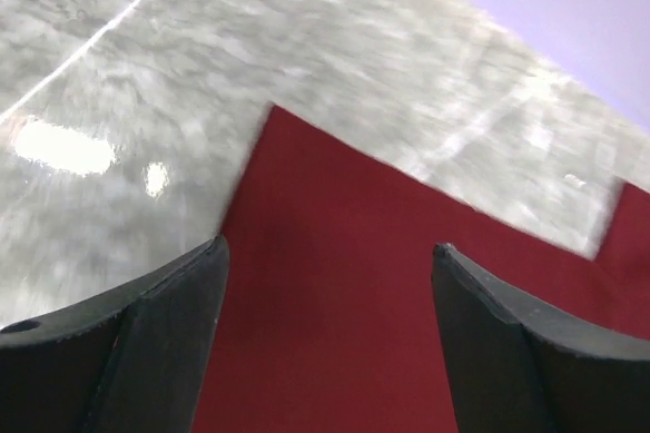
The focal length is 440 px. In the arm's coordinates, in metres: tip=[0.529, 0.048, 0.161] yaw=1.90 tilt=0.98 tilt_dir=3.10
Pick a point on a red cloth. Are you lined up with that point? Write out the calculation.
Red cloth: pixel (326, 374)
Going straight down, the gripper lands at: (230, 227)
Error right in the picture ≈ 0.070 m
Error up in the picture ≈ -0.106 m
Picture right, in the arm's axes = (cos(yaw), sin(yaw)) = (cos(1.90), sin(1.90)) = (-0.323, 0.946)
Picture up, in the arm's axes = (-sin(yaw), cos(yaw)) = (-0.946, -0.323)
Move = error right · picture right + error up · picture up = 0.070 · (-0.323, 0.946) + (-0.106) · (-0.946, -0.323) = (0.078, 0.100) m
New position = tip + move = (0.529, 0.048) + (0.078, 0.100) = (0.607, 0.148) m
Length of the move = √(0.078² + 0.100²) = 0.127 m
Lined up (within 0.02 m)? 0.127 ≥ 0.02, so no
